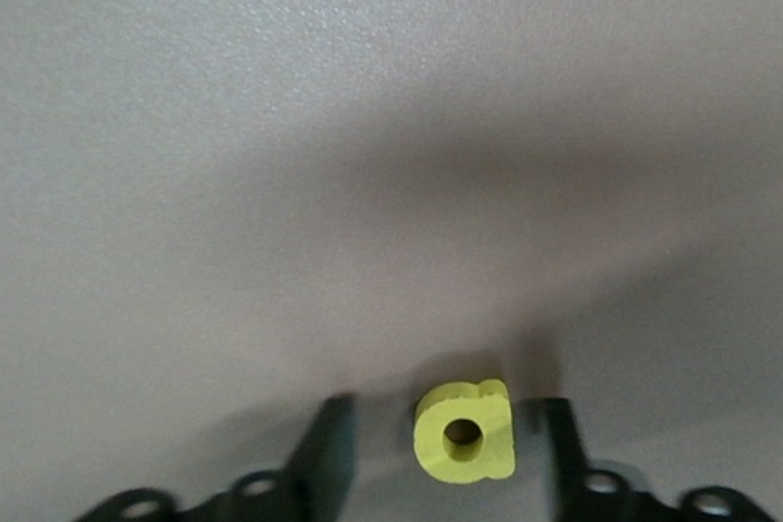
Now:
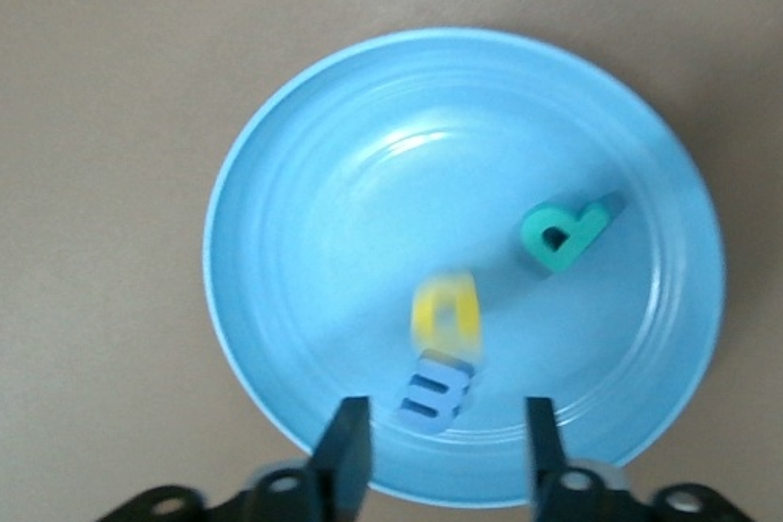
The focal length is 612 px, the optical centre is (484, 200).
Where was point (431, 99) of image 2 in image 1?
out of view
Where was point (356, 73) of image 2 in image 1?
out of view
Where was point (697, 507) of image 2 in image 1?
on the gripper
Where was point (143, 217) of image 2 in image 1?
out of view
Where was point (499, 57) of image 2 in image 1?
out of view
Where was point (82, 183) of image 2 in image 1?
out of view
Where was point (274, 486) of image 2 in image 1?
on the gripper
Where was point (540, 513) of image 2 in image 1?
on the gripper
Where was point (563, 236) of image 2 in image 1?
out of view
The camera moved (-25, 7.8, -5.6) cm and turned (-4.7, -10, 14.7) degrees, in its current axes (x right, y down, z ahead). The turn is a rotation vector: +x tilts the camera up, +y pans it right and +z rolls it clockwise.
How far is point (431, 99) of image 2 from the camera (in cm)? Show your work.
In image 1: out of view, so can't triangulate
Depth: about 22.6 cm
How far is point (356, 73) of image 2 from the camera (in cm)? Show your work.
In image 1: out of view, so can't triangulate
Depth: about 21.6 cm
